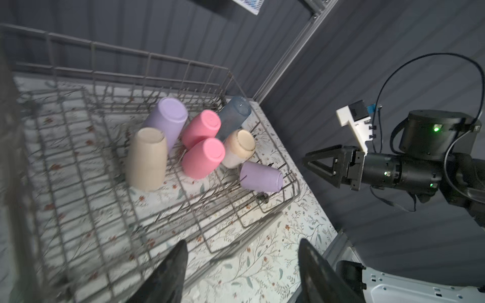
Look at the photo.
Determine whether the beige cup at [147, 154] is positioned to the right of the gripper in the frame. Return JSON.
=> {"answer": false}
sideways move needed to align with the lilac cup at [167, 117] (mm)? A rough figure will do. Return JSON. Use signs: + is left.
=> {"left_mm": 141}
Robot self-check: advance 400 mm in gripper direction; still short of the beige cup at [147, 154]? Return JSON.
=> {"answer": false}
Work out how far the lilac cup at [167, 117] is from the camera's viewpoint. Measure in mm. A rough figure will do. Return JSON.
=> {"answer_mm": 329}
